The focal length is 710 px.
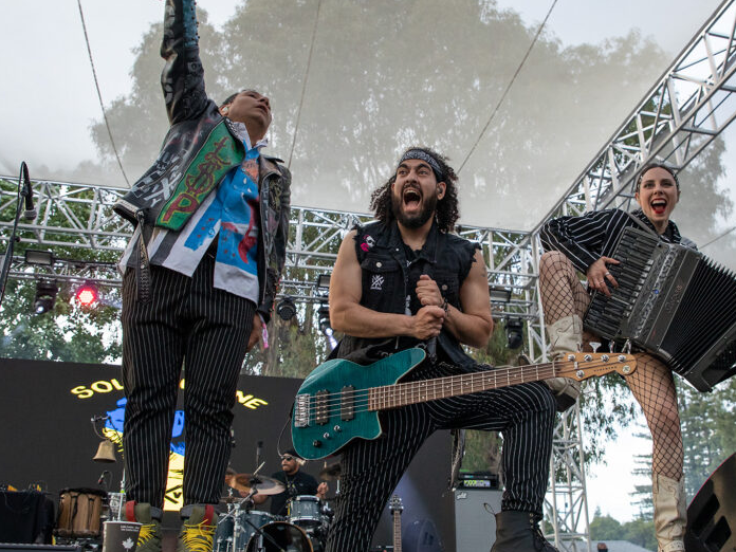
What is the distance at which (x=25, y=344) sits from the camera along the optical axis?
103 feet

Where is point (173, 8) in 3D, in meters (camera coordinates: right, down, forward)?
(-0.69, -0.95, 2.58)

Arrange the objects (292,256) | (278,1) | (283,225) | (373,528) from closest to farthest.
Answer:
(373,528)
(283,225)
(278,1)
(292,256)

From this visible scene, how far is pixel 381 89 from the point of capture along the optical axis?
8.33 metres

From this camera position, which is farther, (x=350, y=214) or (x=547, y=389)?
(x=350, y=214)

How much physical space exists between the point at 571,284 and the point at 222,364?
4.91 feet

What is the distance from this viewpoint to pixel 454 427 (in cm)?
270

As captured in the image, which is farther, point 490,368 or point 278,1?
point 278,1

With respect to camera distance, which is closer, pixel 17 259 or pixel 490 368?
pixel 490 368

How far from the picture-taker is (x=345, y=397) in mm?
2578

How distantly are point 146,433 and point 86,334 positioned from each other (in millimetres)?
27475

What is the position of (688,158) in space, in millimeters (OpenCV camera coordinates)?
(3468, -1274, 7455)

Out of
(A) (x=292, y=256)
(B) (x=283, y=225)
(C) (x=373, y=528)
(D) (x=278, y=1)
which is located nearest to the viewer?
(C) (x=373, y=528)

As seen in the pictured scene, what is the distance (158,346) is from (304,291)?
9675 mm

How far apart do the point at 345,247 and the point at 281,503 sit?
6.20 metres

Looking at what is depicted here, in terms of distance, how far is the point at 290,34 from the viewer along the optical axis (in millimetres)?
7562

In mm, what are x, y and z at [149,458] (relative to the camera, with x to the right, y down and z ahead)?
(-672, 564, 2269)

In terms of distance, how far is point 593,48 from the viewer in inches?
290

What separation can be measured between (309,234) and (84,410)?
1002cm

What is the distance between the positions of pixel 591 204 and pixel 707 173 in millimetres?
1692

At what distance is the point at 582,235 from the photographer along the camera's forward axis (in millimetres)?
3234

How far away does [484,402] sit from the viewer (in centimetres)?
245

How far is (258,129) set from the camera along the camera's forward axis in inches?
114
